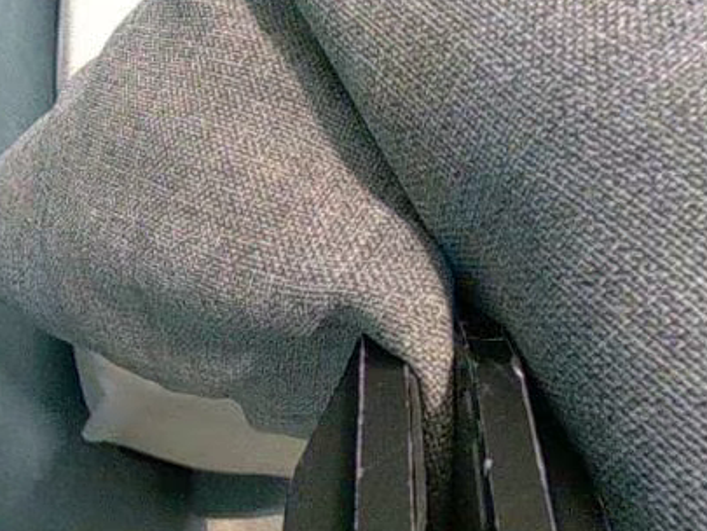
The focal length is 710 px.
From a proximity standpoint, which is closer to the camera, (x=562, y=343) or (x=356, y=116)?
(x=562, y=343)

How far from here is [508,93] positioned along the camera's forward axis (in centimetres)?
7.8

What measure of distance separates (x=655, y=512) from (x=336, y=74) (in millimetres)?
72

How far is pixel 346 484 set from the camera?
0.232ft

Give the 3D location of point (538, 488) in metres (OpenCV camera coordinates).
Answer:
(0.018, 0.021, 0.068)

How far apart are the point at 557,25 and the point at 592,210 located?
0.022 metres

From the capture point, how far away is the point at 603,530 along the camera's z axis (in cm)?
6.7

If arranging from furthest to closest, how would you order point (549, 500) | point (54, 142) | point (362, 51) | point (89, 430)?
point (89, 430) > point (54, 142) > point (362, 51) > point (549, 500)

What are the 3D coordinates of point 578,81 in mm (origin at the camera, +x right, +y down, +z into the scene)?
(24, -20, 75)

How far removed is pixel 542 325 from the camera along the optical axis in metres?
0.078

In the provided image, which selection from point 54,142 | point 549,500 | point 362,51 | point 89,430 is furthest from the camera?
point 89,430

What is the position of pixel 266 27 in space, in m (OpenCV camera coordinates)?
(-0.013, -0.037, 0.110)

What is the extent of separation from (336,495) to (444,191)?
3.8 centimetres

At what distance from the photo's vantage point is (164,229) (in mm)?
106

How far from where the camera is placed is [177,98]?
111mm

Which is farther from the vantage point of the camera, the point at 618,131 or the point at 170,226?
the point at 170,226

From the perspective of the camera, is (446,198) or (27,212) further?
(27,212)

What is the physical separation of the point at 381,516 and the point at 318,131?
2.21 inches

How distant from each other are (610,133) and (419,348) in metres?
0.032

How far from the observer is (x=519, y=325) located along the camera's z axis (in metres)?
0.082

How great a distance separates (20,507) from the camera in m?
0.278

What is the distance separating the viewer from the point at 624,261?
70 mm
